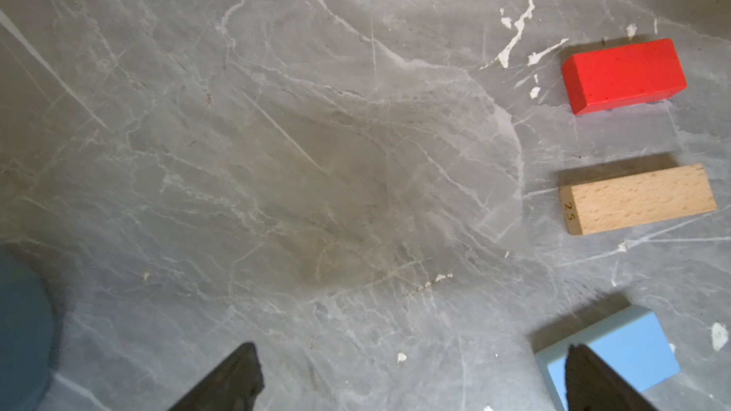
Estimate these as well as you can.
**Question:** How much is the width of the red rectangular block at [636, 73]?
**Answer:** 31 mm.

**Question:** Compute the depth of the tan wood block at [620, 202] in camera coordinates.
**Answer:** 170 mm.

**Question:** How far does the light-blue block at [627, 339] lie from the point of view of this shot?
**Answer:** 157 mm.

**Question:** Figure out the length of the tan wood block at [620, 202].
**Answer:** 76 mm.

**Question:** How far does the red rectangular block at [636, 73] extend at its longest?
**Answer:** 62 mm.

